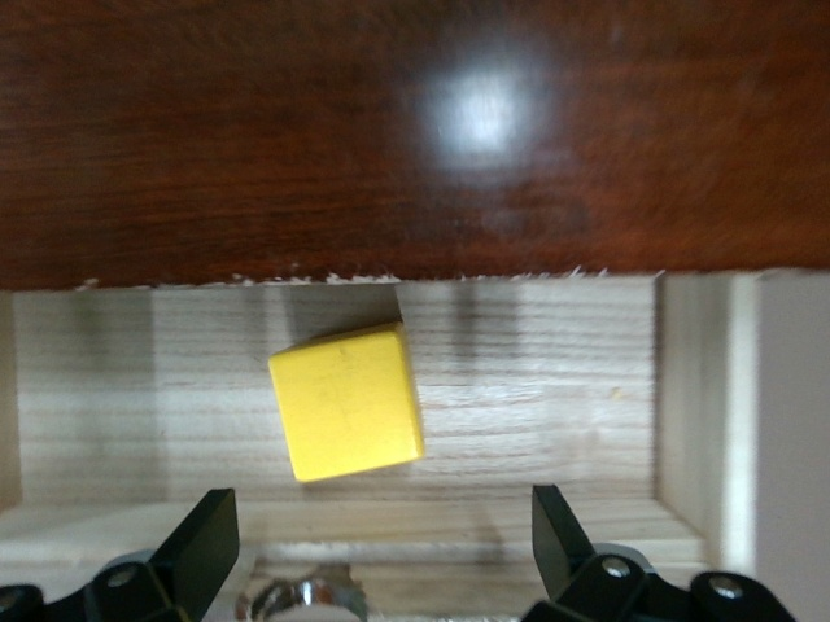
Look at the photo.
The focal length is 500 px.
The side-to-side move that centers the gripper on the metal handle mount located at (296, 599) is 3 centimetres left.
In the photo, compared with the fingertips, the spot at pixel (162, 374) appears higher.
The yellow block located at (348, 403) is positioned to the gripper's left.
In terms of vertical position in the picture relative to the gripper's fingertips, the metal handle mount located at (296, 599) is further down.
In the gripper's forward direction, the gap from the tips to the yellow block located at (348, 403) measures 2 centimetres.
